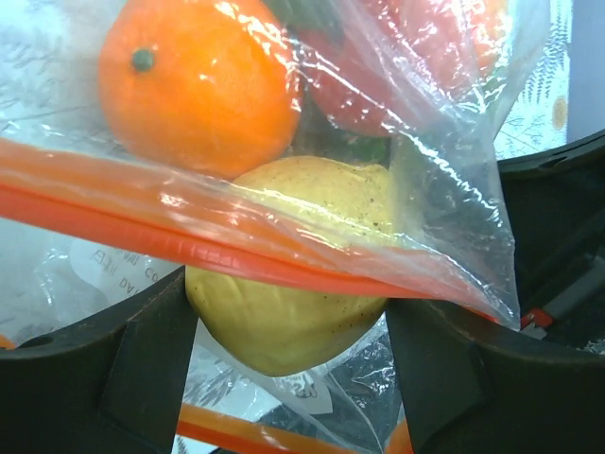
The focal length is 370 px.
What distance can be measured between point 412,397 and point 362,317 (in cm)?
2.9

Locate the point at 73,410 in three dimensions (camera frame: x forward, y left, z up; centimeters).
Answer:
(6.4, 3.9, -3.1)

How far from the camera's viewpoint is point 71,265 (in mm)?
162

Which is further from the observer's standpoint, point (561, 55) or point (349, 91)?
point (561, 55)

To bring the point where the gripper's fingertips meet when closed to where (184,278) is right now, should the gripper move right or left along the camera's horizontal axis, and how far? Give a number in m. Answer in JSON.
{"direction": "left", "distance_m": 0.036}

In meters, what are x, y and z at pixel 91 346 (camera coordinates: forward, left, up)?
(0.070, 0.039, -0.022)

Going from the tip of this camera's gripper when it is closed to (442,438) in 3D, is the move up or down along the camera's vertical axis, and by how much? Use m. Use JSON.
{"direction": "down", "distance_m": 0.032}

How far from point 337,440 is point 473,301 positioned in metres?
0.224

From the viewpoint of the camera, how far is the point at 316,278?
95 mm

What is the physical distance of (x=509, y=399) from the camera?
61mm

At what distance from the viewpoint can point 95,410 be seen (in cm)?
7.0

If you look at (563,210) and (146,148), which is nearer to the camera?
(563,210)

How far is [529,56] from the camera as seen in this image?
0.356 metres

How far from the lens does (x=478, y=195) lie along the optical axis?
161mm

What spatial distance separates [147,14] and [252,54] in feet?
0.160

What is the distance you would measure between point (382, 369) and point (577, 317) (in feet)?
0.594

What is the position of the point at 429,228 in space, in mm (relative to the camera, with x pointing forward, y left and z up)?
(176, -64, 1)

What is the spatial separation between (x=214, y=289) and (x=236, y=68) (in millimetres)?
114

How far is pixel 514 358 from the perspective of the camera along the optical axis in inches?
2.37

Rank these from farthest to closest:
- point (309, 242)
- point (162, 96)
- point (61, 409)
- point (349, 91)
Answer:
point (349, 91) > point (162, 96) > point (309, 242) > point (61, 409)

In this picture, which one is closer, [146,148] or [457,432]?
[457,432]

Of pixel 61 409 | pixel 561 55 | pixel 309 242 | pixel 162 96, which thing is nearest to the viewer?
pixel 61 409

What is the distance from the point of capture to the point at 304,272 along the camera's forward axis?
0.311 feet

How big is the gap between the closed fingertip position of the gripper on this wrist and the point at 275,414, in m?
0.140

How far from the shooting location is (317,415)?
0.261m

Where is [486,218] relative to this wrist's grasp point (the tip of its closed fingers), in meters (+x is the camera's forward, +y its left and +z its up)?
(0.010, -0.084, 0.023)

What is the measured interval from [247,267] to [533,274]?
11.9 cm
